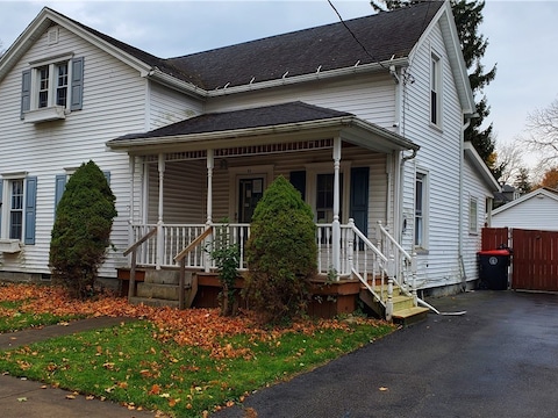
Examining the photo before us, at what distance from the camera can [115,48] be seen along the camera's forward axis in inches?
484

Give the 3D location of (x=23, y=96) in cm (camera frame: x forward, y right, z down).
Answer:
(1407, -701, -308)

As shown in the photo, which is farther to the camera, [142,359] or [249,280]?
[249,280]

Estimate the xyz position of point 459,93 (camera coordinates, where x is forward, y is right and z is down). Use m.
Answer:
(14.92, 5.06, -3.25)

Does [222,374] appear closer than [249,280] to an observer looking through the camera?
Yes

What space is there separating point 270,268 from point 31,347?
349cm

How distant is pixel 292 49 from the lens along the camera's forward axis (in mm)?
13865

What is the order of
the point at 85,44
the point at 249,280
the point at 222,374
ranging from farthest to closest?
the point at 85,44 → the point at 249,280 → the point at 222,374

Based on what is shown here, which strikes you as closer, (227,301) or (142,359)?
(142,359)

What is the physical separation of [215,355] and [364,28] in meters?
9.82

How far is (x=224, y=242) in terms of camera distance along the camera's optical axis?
9.50 m

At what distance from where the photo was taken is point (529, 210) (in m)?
29.4

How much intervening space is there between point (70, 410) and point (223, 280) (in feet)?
14.2

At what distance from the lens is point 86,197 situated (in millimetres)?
10622

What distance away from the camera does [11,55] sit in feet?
46.5

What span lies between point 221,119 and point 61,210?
13.1ft

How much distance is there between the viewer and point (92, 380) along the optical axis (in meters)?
5.53

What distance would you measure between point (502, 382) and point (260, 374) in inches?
103

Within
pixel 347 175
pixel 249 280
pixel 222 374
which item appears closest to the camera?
pixel 222 374

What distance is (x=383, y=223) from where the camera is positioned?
35.2 ft

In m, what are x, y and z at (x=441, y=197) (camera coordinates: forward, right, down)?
(13.32, 4.06, -0.28)

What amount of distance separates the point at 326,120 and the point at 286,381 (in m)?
4.49

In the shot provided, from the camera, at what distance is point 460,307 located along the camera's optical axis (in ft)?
36.9
